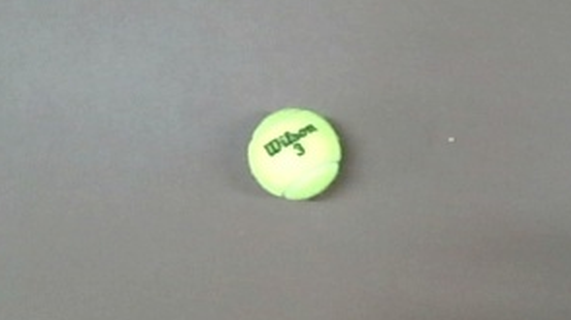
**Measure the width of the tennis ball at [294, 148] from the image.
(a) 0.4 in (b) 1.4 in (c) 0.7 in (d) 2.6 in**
d

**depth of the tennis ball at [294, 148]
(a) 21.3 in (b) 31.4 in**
a

